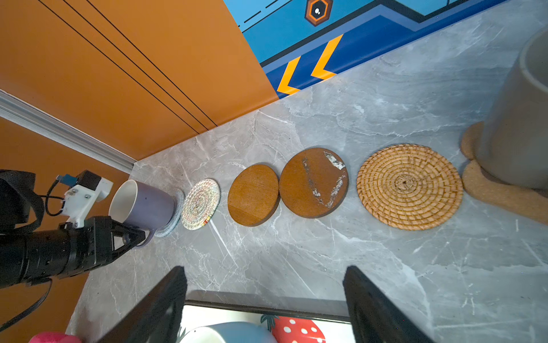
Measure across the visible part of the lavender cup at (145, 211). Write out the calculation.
Actual span: about 11.6 cm
Opposite edges: (120, 187), (161, 227)
Span in pixels = sqrt((161 - 120)^2 + (227 - 187)^2) = 57 px
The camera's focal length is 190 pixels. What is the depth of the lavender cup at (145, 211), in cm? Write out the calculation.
Depth = focal length * actual span / span in pixels = 190 * 11.6 / 57 = 38.7 cm
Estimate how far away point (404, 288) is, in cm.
20.4
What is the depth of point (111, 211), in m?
0.405
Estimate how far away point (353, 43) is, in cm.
36.9
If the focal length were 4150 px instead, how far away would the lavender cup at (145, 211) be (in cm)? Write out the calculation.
Depth = focal length * actual span / span in pixels = 4150 * 11.6 / 57 = 844.6 cm
